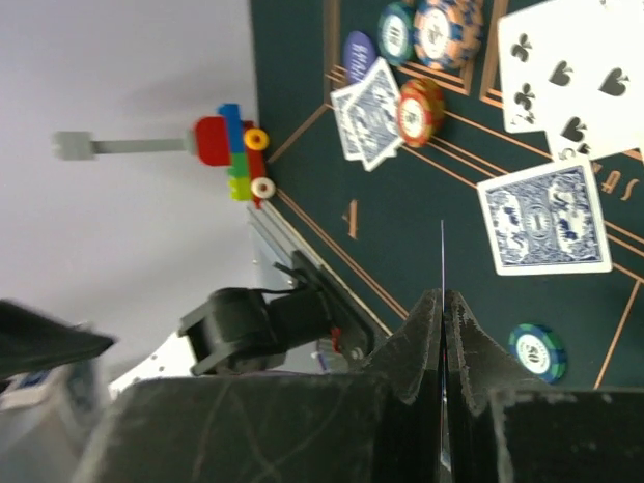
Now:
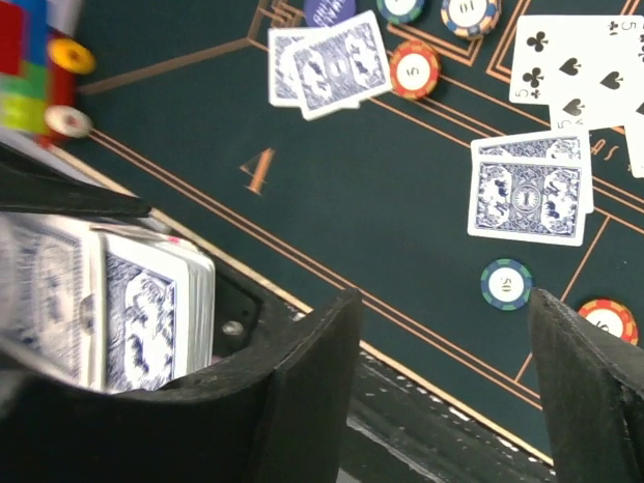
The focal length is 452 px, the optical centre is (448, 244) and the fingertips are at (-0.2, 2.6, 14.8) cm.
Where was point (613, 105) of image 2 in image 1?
[620, 119]
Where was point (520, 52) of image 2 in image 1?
[506, 67]
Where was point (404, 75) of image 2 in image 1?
[407, 122]
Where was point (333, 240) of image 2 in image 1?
[403, 284]
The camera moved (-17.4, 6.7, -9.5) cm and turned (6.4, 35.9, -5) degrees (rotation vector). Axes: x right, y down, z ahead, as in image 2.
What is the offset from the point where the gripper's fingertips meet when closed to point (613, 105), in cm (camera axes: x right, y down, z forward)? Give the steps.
Same point in image 1: (620, 119)
Lens distortion: small
Without the rotation = (620, 119) rotated by (-6.4, -35.9, 5) degrees = (333, 179)
Shift in x = 333 − 613 = -280 px
Pixels from centre = 333 − 448 = -115 px
Depth = (focal length × move right − pixels from centre × move ahead) / shift = (452 × (-17.4) − (-115) × (-9.5)) / (-280) = (-7864.8 − 1092.5) / (-280) = -8957.3 / (-280) = 32.0 cm
Right of the camera ≈ 11.8 cm
Down from the camera ≈ -10.0 cm
Offset = (right, down, depth) − fingertips = (11.8, -10.0, 32.0) − (-0.2, 2.6, 14.8) = (12.0, -12.6, 17.2) cm
Between the fingers? no
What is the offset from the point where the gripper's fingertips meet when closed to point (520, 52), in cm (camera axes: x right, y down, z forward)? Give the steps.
Same point in image 1: (506, 67)
Lens distortion: small
Without the rotation = (506, 67) rotated by (-6.4, -35.9, 5) degrees = (221, 100)
Shift in x = 221 − 520 = -299 px
Pixels from centre = 221 − 448 = -227 px
Depth = (focal length × move right − pixels from centre × move ahead) / shift = (452 × (-17.4) − (-227) × (-9.5)) / (-299) = (-7864.8 − 2156.5) / (-299) = -10021.3 / (-299) = 33.5 cm
Right of the camera = (x − centre x) × depth / focal length = (520 − 448) × 33.5 / 452 = 5.3 cm
Down from the camera = (y − centre y) × depth / focal length = (52 − 244) × 33.5 / 452 = -14.2 cm
Offset = (right, down, depth) − fingertips = (5.3, -14.2, 33.5) − (-0.2, 2.6, 14.8) = (5.5, -16.8, 18.7) cm
Between the fingers? no
